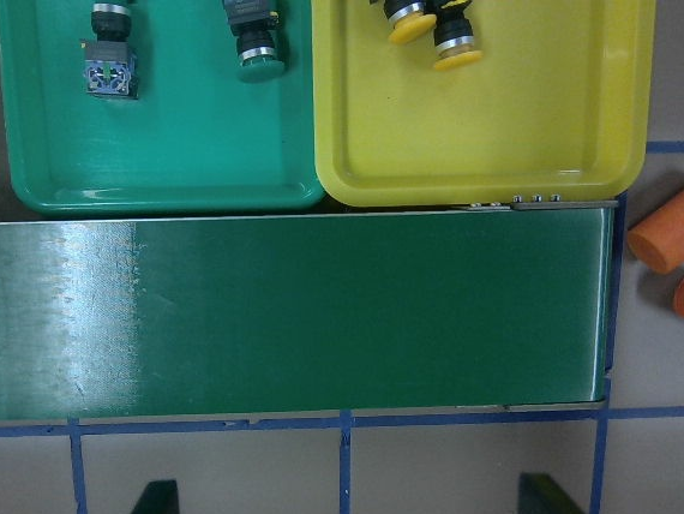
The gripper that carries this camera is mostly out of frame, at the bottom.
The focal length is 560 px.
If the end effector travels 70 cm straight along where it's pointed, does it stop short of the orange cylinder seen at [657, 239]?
No
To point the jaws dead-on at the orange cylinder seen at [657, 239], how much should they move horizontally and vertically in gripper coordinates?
27.5 cm to the right, 6.4 cm up
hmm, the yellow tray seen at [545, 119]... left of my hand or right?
Right
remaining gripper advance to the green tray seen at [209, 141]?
31.9 cm
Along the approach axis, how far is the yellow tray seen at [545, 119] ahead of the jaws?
32.4 cm
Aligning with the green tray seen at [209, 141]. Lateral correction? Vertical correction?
9.1 cm to the left, 14.5 cm up
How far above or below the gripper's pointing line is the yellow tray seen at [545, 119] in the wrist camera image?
16.3 cm up
